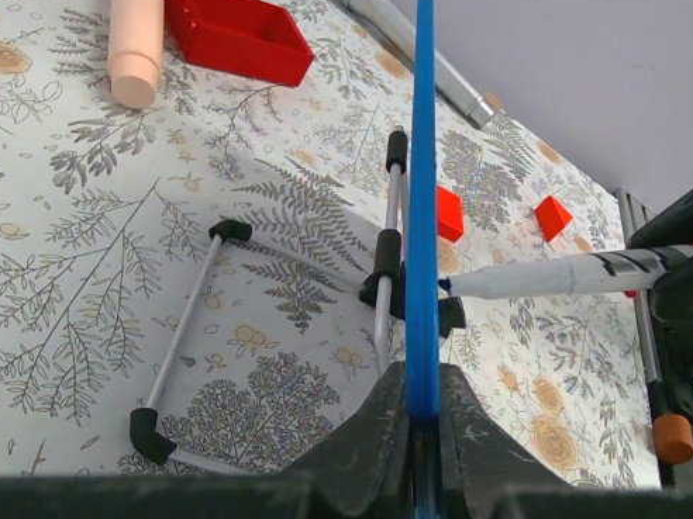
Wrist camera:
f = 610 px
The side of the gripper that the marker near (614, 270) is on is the right.
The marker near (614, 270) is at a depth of 14.2 cm.
